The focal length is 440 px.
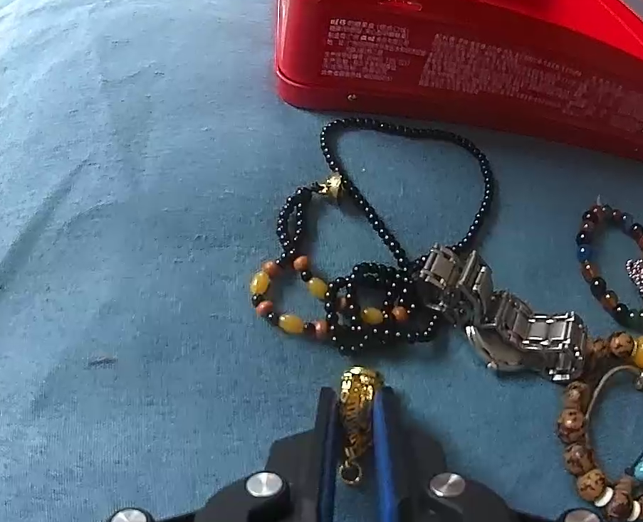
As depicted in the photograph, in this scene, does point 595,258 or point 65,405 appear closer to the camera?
point 65,405

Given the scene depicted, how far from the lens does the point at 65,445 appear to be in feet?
0.35

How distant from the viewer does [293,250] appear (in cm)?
14.8

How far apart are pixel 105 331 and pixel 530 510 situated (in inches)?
5.82

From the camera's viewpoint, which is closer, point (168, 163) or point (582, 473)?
point (582, 473)

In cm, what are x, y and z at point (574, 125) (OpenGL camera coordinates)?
(13.6, 7.7, -20.3)

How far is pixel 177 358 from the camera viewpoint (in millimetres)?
125

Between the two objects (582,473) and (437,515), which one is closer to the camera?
(437,515)

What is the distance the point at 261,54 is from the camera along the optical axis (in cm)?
21.2

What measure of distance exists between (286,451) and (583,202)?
0.19 metres

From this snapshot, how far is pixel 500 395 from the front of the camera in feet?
0.44

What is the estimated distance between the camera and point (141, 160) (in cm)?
16.2

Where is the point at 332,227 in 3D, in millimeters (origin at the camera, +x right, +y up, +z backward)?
(4, 12, -158)

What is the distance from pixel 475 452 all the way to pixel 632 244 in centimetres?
14.7

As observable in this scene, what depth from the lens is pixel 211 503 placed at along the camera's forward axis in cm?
7.1

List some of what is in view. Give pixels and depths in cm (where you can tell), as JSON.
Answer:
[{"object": "black bead necklace", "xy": [424, 185]}, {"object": "gold pendant", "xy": [356, 399], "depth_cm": 12.1}, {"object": "open red tin", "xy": [466, 37], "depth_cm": 16.2}, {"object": "steel watch", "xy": [503, 314], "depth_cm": 13.9}]

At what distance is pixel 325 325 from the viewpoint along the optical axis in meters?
0.14

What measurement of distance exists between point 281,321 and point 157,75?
144 mm
